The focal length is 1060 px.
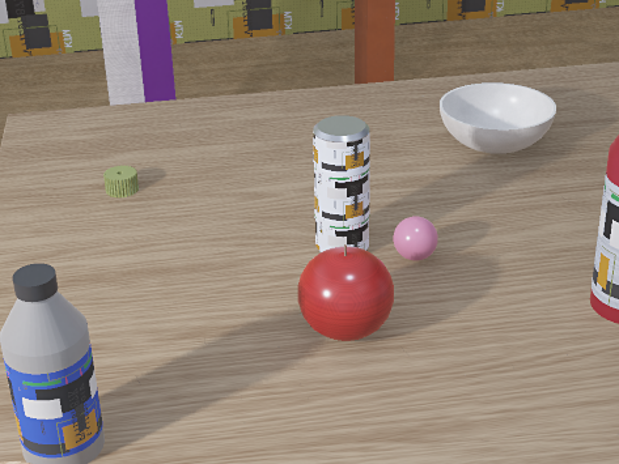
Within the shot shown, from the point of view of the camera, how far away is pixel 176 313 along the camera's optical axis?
3.169 feet

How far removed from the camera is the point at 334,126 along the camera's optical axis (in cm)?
98.8

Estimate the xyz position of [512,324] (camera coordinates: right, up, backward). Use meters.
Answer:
(0.178, -0.081, -0.941)

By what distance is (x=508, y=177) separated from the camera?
117.7 cm

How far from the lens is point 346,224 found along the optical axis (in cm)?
101.3

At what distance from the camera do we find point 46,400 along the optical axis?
0.76m

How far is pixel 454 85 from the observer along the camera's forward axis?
1399 mm

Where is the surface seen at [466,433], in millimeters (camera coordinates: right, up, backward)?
(120, -154, -822)

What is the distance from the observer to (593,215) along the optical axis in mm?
1102

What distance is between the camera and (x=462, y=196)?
3.744 feet

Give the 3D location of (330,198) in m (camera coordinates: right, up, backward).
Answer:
(0.020, 0.032, -1.001)

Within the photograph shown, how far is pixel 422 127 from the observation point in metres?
1.29
